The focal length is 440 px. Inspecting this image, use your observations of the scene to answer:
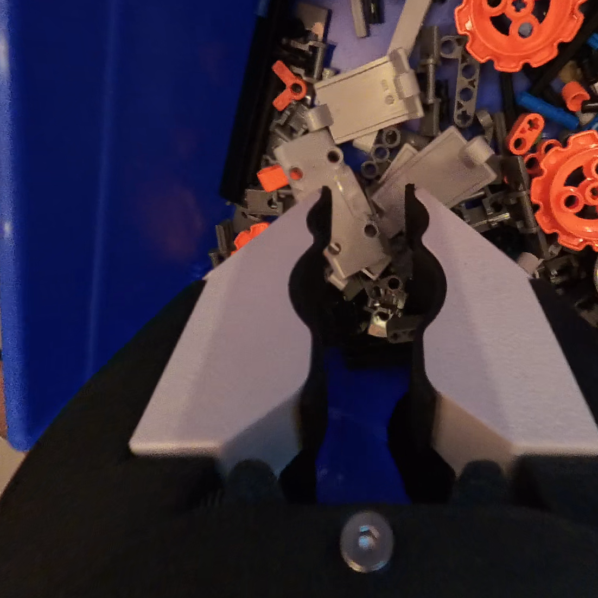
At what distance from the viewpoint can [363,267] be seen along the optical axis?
172mm

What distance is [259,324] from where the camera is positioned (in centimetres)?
8.7

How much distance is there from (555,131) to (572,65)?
2.3 cm

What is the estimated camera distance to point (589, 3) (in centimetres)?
11.9

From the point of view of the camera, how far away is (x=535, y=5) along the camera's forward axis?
121 mm

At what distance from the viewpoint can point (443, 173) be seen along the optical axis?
0.151 m

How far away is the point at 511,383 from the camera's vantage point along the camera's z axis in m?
0.069

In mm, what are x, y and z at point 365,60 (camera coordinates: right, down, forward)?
(26, -93, 155)

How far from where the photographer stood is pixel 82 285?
148 millimetres

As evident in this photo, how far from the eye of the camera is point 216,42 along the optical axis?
0.140m

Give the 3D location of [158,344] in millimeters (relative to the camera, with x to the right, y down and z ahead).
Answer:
(-24, 7, 86)

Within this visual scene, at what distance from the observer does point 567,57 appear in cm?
12.4

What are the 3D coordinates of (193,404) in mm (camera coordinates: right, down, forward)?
(-15, 15, 75)
